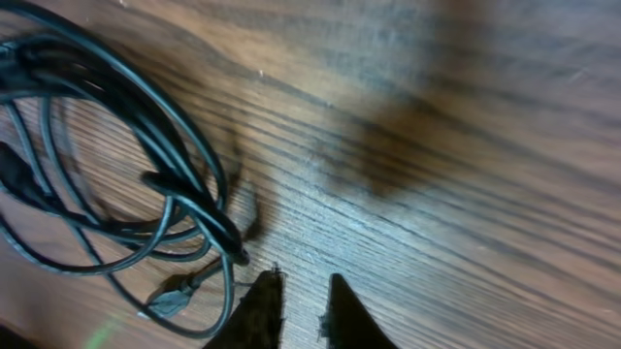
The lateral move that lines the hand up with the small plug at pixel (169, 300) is seven centimetres left.
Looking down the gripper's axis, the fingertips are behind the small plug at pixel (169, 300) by five centimetres.
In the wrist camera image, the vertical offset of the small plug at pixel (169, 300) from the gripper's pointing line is six centimetres down.
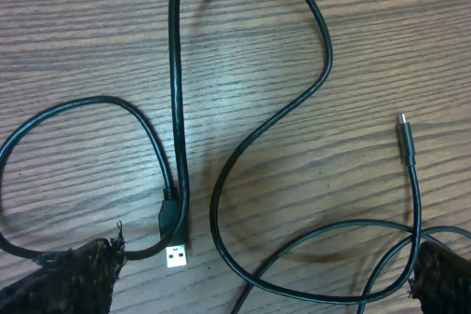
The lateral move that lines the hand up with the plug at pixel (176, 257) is six centimetres left.
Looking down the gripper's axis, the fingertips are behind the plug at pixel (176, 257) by seven centimetres.
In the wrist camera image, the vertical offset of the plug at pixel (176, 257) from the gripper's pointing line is seven centimetres down.
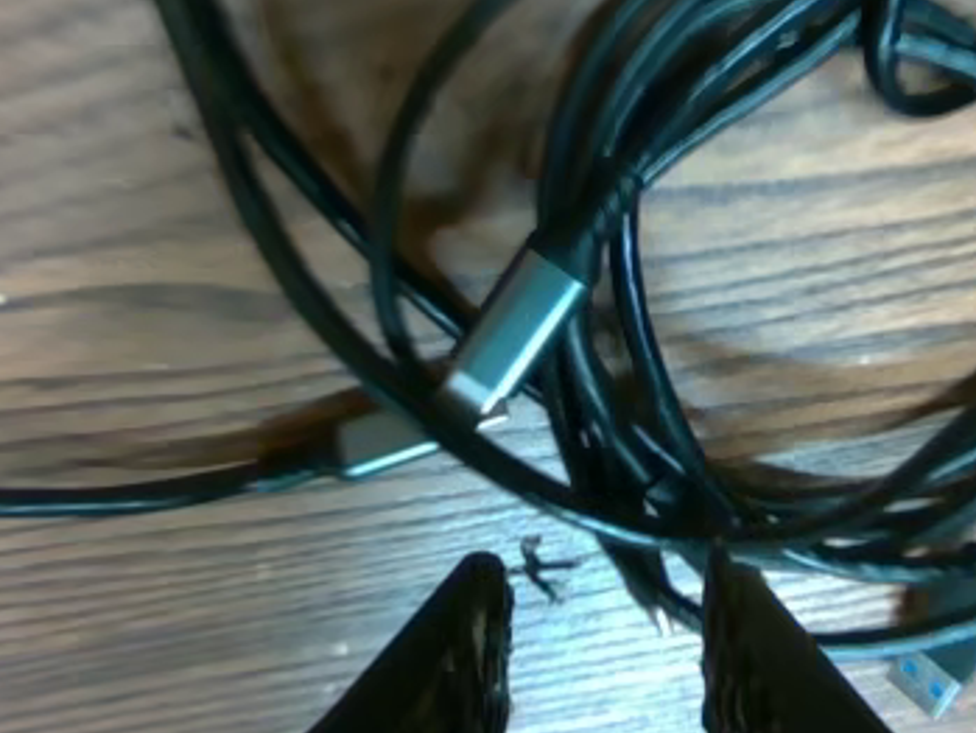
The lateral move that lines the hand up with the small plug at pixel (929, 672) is six centimetres right.
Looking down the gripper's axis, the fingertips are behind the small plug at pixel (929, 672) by six centimetres.
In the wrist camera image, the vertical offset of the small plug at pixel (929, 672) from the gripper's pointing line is eight centimetres down.
